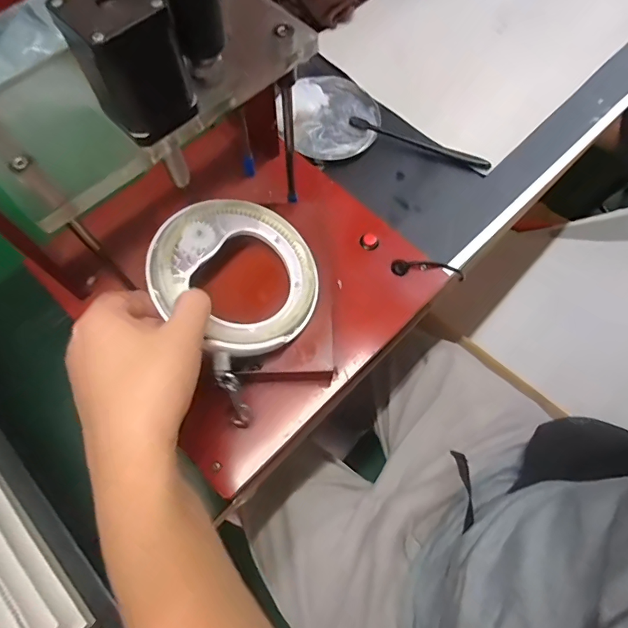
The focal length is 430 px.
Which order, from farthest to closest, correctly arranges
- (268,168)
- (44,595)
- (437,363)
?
(437,363), (268,168), (44,595)

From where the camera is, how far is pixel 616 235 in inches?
37.25

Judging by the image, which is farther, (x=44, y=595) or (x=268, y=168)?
(x=268, y=168)

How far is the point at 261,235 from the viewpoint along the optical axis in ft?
1.21

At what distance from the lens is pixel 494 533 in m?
0.40

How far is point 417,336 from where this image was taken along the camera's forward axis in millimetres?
705

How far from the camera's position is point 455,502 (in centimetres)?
50.0

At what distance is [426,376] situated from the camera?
61.4 cm

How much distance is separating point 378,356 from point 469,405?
257 millimetres

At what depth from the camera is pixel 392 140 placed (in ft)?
1.72

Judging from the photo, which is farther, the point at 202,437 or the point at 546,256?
the point at 546,256

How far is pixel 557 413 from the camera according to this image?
794mm

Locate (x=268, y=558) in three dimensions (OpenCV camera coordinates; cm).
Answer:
(-5.7, 30.1, 53.2)

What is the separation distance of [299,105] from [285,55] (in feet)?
0.93

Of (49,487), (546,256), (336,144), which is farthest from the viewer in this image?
(546,256)

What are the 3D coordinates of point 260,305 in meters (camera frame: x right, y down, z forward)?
(-0.046, -0.007, 0.367)

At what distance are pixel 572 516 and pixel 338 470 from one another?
297 millimetres

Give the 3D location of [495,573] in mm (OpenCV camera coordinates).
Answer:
(154, 220, 367)

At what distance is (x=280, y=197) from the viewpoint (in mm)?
440

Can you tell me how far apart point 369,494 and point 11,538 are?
0.39 m

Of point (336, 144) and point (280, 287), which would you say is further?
point (336, 144)

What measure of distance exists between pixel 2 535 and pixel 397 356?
521 mm

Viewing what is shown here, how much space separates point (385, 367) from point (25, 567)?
494 millimetres
